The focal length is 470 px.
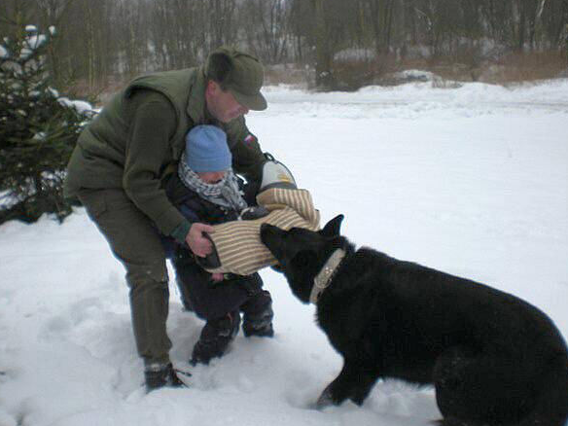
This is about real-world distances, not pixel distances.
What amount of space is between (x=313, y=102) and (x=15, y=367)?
14.2m

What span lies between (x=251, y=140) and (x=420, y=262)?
1.94 metres

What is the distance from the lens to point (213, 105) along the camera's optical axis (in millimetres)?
2217

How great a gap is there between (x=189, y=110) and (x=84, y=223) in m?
3.33

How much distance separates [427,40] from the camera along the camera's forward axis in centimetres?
3036

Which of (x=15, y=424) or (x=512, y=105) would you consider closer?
(x=15, y=424)

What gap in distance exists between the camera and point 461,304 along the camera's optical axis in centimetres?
200

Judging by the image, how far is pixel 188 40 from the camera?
90.8 ft

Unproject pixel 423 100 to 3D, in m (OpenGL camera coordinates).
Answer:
(4.10, 3.30, -13.87)

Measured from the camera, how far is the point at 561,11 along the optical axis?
24.5 metres

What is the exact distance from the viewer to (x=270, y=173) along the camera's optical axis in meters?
2.65

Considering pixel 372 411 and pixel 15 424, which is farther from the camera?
pixel 372 411

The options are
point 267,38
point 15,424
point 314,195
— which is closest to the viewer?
point 15,424

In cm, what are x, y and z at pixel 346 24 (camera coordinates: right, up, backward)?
(429, 1289, -3222)

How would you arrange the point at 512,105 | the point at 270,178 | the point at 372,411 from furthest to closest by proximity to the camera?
the point at 512,105 > the point at 270,178 > the point at 372,411

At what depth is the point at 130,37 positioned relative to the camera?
26.8m

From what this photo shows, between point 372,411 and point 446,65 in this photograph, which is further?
point 446,65

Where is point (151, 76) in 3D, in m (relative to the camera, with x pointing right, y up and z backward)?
(-0.62, 0.64, -2.17)

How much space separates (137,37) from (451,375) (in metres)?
29.7

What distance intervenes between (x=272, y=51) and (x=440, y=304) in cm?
3721

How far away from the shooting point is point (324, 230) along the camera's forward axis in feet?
8.01

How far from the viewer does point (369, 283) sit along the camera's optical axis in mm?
2221

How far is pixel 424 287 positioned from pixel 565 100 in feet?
42.1
